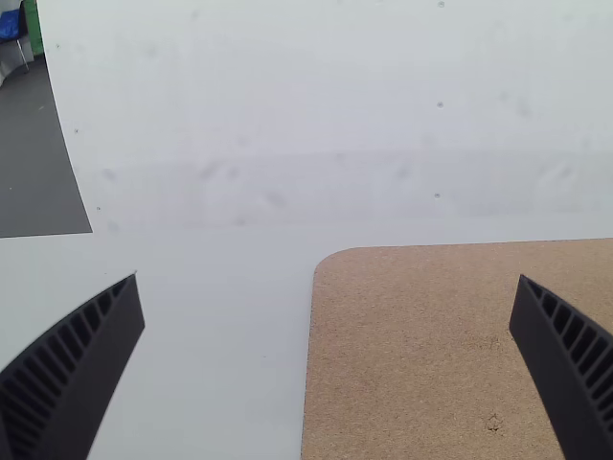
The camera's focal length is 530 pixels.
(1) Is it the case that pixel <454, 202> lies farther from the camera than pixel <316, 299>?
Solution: yes
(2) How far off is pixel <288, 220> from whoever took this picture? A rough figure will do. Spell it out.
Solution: eighty-four centimetres
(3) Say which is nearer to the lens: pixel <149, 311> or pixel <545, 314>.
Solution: pixel <545, 314>
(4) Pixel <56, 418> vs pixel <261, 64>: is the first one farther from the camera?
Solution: no
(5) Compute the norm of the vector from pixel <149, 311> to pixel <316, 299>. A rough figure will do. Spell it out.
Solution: fourteen centimetres
